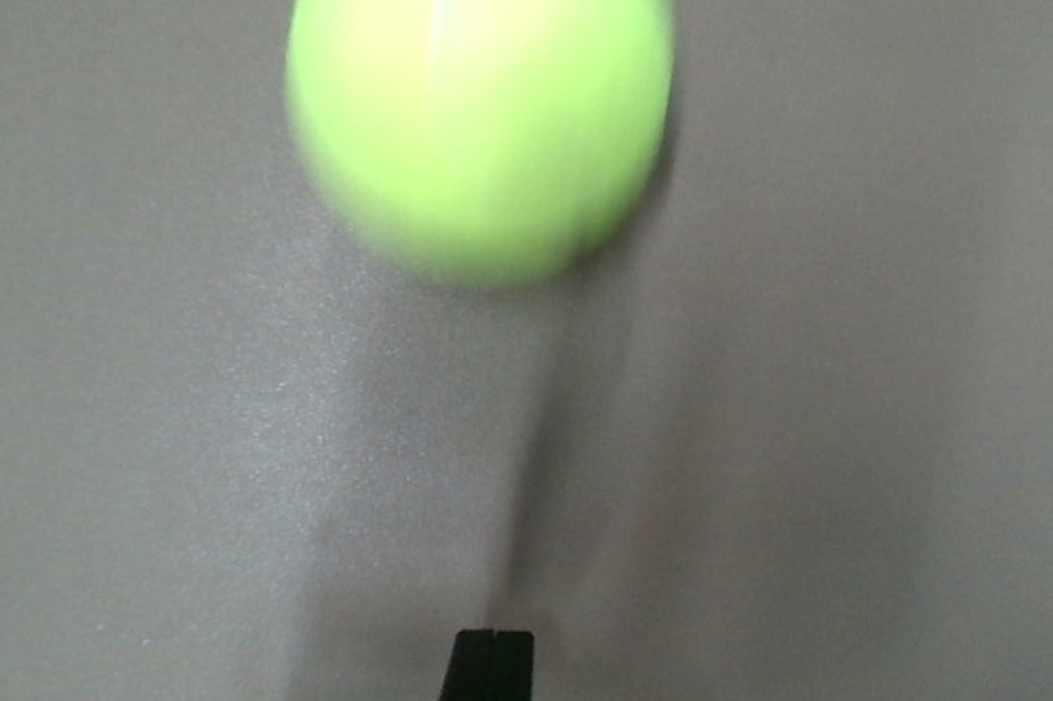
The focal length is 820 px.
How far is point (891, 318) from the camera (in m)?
0.17
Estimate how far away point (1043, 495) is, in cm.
17.3
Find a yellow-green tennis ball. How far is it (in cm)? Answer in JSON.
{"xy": [483, 28], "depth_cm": 13.9}
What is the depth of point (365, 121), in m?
0.15
